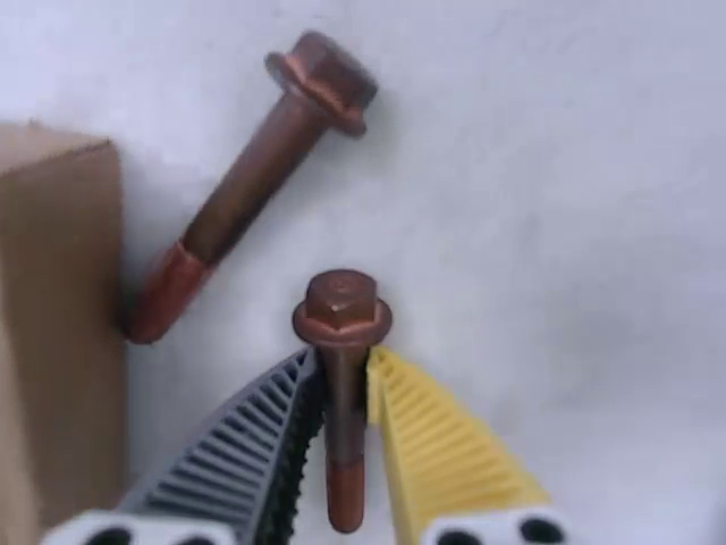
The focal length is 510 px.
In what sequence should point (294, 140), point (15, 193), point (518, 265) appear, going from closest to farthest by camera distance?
point (15, 193)
point (294, 140)
point (518, 265)

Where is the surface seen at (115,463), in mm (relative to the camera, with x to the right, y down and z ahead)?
(-66, 50, 136)

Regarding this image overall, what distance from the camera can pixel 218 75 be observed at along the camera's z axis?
0.336ft

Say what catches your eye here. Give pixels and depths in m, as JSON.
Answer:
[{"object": "cardboard box", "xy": [57, 319], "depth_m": 0.095}, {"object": "copper bolt", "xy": [342, 324], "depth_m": 0.109}]

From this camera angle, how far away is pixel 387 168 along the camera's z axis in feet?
0.36

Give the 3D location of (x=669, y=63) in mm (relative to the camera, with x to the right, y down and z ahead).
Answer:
(62, -42, 104)

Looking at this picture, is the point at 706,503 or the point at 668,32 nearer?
the point at 668,32

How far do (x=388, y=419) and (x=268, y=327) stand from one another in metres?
0.04

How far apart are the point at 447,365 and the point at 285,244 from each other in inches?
2.10

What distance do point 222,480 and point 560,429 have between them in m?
0.10

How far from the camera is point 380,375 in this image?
0.371 ft

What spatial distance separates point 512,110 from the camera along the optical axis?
106 mm

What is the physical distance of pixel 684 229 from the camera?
4.74 inches

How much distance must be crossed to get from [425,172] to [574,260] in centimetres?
4.3

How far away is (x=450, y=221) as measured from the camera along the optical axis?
0.12 metres

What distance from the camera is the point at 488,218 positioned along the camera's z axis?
0.12 m

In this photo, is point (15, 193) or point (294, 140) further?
point (294, 140)

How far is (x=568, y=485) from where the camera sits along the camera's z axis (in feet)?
0.52
